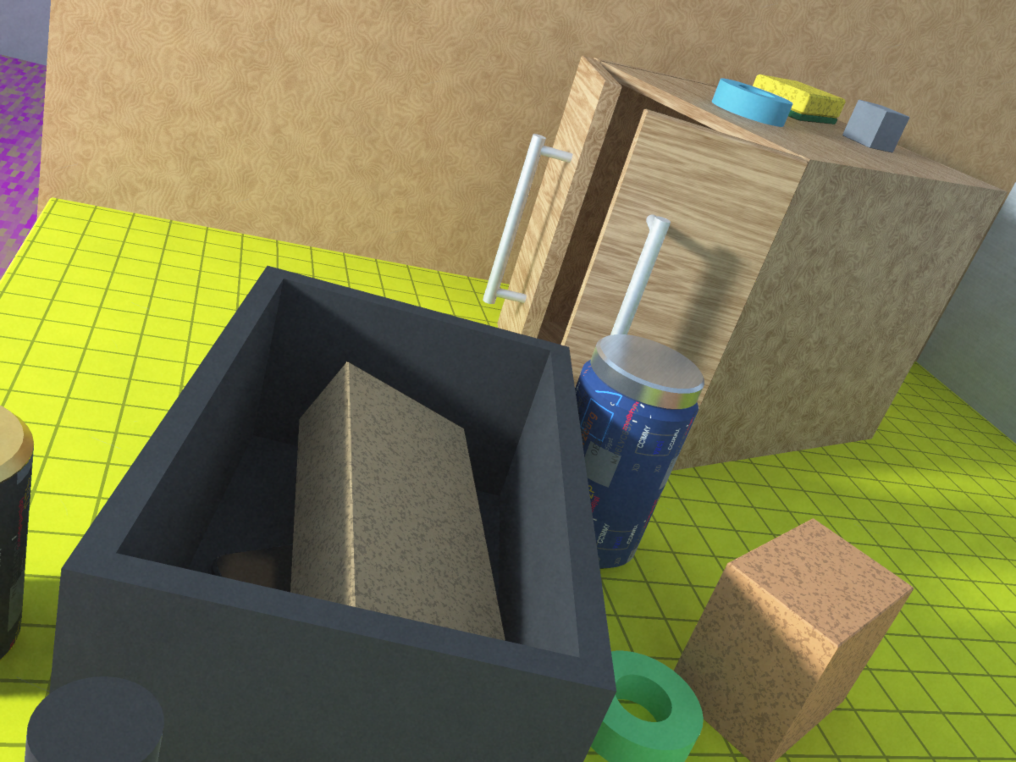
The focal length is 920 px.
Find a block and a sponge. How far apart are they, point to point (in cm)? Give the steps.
Block: at (875, 126), depth ≈ 80.4 cm
Sponge: at (803, 99), depth ≈ 83.0 cm
Gap across the image ≈ 6.3 cm
Depth gap = 83.0 − 80.4 = 2.6 cm
Distance = √(gap across the image² + depth gap²) = √(6.3² + 2.6²) = 6.8 cm
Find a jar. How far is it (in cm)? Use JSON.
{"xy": [632, 434], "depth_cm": 55.2}
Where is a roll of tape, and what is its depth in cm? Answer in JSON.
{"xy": [660, 703], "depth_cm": 49.9}
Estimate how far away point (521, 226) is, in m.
0.990
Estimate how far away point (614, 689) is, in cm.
34.0
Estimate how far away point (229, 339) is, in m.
0.485
